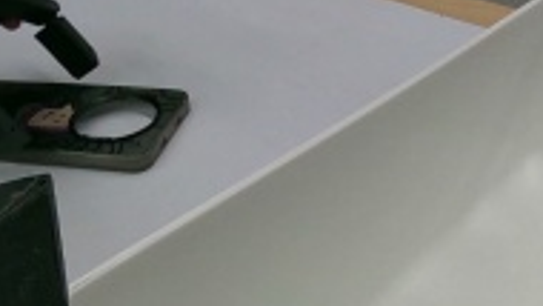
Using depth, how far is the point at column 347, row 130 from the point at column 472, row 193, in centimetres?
Around 12 cm.
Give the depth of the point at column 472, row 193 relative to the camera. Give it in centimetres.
It's roughly 29 cm from the lens.
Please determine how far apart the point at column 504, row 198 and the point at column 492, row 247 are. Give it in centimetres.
Close to 4 cm.
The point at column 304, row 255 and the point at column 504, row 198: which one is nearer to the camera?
It's the point at column 304, row 255.
